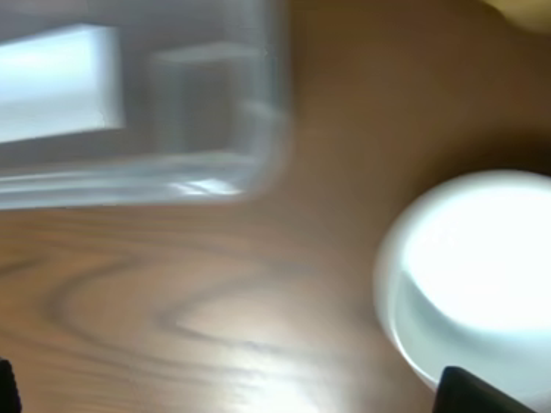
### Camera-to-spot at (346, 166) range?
I'd say 30.5 cm.

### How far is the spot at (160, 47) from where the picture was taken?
31.5 cm.

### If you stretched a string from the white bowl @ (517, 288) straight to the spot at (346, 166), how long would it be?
Roughly 12.3 cm.

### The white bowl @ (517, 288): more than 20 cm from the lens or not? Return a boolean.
True

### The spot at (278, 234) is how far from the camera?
Its depth is about 31.6 cm.

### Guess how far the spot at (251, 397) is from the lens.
Maybe 33.0 cm.

